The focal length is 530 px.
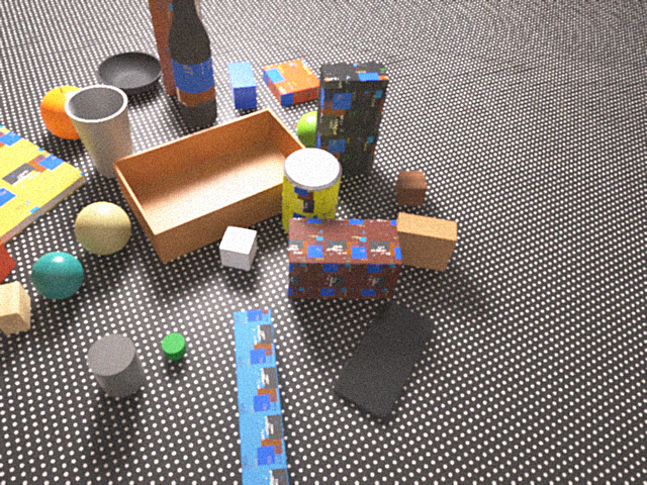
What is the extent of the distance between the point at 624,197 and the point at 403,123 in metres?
0.366

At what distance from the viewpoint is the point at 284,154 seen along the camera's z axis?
2.697ft

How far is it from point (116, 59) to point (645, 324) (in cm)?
91.5

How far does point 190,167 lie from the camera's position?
31.41 inches

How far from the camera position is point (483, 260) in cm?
73.0

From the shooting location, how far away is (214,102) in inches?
33.41

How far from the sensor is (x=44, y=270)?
0.607 metres

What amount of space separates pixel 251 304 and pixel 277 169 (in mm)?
241

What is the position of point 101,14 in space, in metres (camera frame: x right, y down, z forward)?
(-0.440, -0.452, 1.048)

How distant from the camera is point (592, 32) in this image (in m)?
1.139

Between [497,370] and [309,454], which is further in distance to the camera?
[497,370]

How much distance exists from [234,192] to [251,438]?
1.215ft

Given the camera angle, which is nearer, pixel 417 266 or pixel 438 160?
pixel 417 266

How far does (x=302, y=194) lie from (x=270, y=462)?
307mm

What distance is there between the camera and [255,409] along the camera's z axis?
0.539 meters

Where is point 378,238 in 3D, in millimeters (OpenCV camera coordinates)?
(67, -4, 641)

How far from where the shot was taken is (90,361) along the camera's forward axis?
0.540 meters

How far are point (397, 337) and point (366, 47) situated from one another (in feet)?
2.102

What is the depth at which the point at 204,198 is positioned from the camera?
76.1 cm

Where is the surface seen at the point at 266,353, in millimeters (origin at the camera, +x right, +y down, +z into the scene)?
(-62, 121, 578)

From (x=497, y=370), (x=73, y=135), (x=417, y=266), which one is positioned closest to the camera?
(x=497, y=370)

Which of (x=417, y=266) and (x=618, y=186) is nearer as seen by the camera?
(x=417, y=266)

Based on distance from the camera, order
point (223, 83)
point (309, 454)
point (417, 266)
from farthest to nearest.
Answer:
point (223, 83), point (417, 266), point (309, 454)
